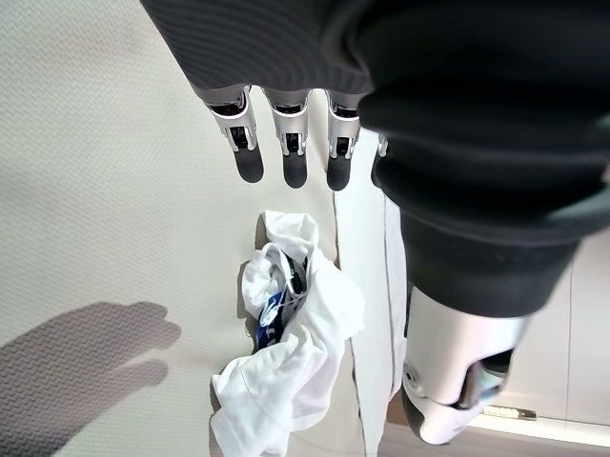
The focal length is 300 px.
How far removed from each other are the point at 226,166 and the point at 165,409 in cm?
21.9

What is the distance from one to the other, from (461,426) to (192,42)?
0.120 meters

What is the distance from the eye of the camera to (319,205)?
46.9 centimetres

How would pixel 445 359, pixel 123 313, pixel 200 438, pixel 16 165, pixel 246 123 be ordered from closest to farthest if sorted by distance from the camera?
1. pixel 445 359
2. pixel 246 123
3. pixel 16 165
4. pixel 123 313
5. pixel 200 438

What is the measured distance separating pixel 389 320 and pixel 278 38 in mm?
917

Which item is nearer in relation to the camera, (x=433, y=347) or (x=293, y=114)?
(x=433, y=347)

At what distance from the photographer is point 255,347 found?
324 mm

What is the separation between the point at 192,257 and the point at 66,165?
10.7 centimetres

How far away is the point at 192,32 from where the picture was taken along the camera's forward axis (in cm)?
7.0

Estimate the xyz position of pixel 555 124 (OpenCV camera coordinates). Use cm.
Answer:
(3.5, -1.8, 4.3)

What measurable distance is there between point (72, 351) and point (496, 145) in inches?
10.23

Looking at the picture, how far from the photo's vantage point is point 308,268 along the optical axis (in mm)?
335

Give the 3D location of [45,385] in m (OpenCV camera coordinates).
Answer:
(-0.173, 0.089, 0.191)

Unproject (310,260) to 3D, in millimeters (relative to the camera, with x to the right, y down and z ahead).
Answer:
(-4, 16, 339)

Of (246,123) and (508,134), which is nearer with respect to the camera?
(508,134)

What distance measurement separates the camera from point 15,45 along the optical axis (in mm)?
176

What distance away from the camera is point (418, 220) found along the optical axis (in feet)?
0.204

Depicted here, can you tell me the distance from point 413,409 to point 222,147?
27.1 centimetres

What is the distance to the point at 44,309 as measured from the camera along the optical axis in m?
0.191

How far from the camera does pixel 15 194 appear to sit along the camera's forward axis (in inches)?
7.10

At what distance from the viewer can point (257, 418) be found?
27.6cm

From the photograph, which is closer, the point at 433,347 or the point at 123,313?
the point at 433,347

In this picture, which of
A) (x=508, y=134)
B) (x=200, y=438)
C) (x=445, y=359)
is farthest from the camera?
(x=200, y=438)
